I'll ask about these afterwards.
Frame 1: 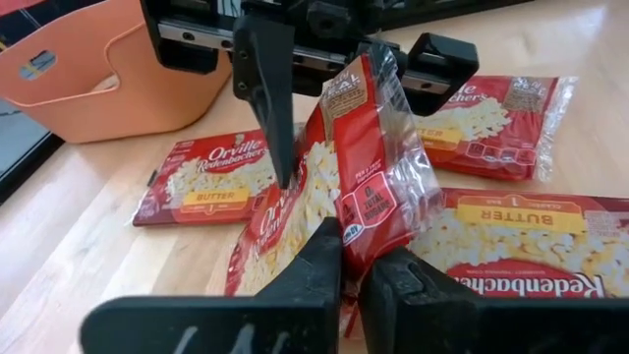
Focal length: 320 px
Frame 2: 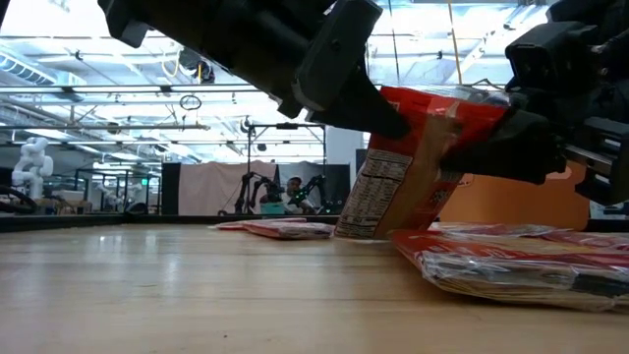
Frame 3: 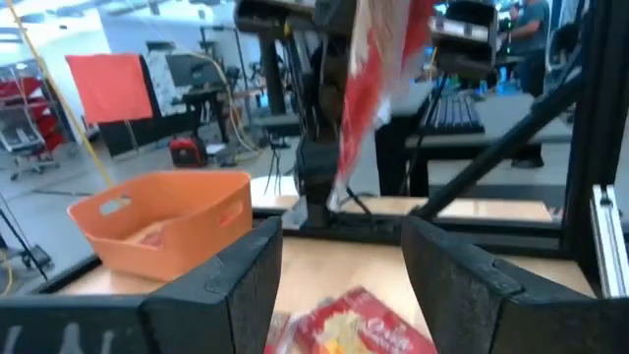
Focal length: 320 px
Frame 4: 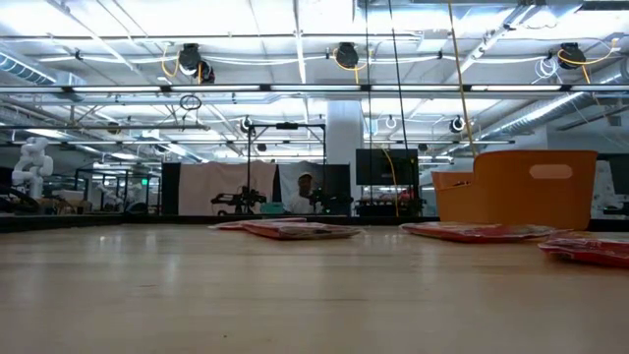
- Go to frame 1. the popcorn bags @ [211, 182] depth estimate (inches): 10.9
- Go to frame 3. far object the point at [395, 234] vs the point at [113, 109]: point at [113, 109]
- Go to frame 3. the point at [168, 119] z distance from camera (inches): 180.8
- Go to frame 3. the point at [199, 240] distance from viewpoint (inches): 17.3
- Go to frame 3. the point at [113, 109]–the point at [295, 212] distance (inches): 192.3
